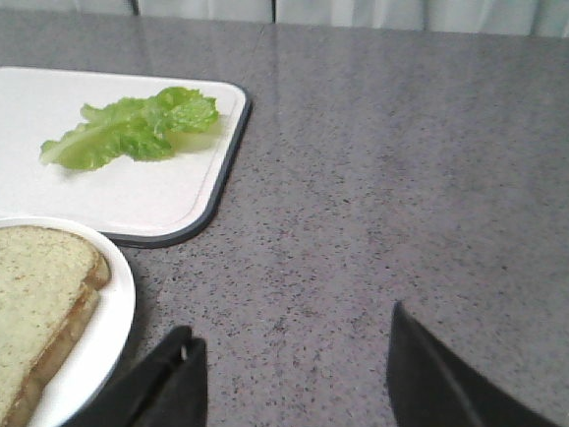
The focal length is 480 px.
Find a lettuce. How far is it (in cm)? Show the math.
Position in the image: (132, 127)
Edge pixels: (41, 148), (217, 113)
Span in pixels = √((217 − 41)² + (148 − 113)²) = 179 px
Actual span ≈ 14.8 cm
Distance from the camera = focal length × actual span ÷ span in pixels = 480 × 14.8 ÷ 179 = 39.7 cm
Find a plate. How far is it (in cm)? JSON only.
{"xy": [85, 371], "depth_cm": 27.8}
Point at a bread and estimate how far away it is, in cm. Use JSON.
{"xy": [39, 275], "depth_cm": 30.6}
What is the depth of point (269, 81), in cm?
54.2
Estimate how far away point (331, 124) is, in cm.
48.0
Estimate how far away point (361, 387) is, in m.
0.28
